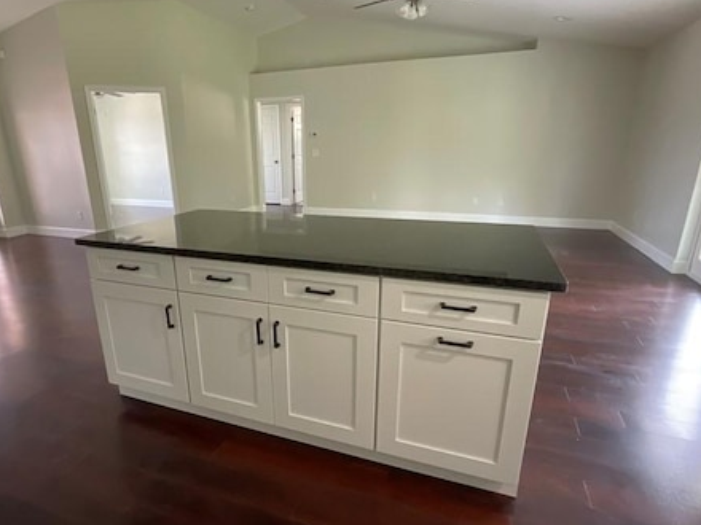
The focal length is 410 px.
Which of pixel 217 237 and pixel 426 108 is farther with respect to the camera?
pixel 426 108

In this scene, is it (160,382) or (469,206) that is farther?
(469,206)

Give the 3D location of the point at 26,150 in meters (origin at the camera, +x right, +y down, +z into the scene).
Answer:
(-4.83, -1.66, 5.77)

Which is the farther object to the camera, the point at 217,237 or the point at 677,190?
the point at 677,190

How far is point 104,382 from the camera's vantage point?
2288 mm

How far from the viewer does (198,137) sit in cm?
595

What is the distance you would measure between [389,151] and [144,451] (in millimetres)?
6266

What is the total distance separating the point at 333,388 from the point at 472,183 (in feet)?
19.7

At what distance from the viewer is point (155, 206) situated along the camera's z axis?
29.3ft

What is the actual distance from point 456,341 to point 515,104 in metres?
6.18

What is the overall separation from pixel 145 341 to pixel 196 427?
494 mm

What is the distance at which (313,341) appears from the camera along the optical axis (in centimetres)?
166

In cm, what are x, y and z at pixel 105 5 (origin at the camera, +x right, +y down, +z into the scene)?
(-310, -323, 505)

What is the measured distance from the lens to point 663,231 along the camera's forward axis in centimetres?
500

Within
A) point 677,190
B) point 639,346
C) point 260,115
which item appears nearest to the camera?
point 639,346

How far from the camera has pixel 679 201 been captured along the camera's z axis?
15.5 feet

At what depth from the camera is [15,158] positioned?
5.87 meters

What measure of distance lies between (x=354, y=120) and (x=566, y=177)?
3466 millimetres

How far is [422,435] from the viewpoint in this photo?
5.37 ft

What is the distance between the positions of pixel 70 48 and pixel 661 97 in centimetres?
737

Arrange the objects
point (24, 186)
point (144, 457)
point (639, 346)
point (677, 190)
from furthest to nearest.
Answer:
point (24, 186)
point (677, 190)
point (639, 346)
point (144, 457)

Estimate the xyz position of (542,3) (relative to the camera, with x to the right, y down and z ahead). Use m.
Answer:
(2.01, -2.76, 4.74)

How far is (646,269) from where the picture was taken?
4.74m
